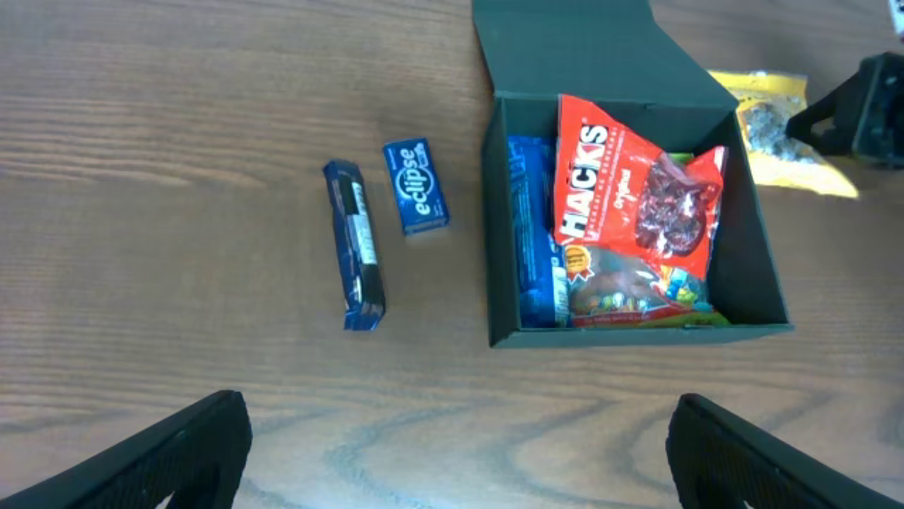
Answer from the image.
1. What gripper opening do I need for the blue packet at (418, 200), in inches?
Around 1.4 in, I'd say.
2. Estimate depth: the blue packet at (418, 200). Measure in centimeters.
37.5 cm or so.
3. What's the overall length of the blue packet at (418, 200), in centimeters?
8.0 cm, roughly.
